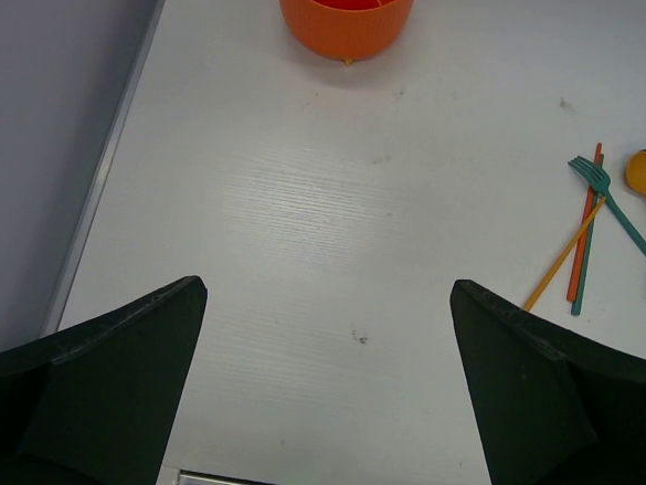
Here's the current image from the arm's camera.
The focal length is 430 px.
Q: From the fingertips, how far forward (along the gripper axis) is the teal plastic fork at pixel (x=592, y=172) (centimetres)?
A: Still 26.9 centimeters.
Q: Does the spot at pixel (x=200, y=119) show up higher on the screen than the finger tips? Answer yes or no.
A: Yes.
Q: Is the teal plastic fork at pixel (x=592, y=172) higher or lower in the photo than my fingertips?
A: The teal plastic fork at pixel (x=592, y=172) is higher in the photo.
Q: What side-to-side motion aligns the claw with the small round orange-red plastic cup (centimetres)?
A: 0.6 centimeters right.
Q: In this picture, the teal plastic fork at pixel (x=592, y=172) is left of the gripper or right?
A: The answer is right.
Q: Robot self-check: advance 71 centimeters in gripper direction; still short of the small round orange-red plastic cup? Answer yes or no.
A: No.
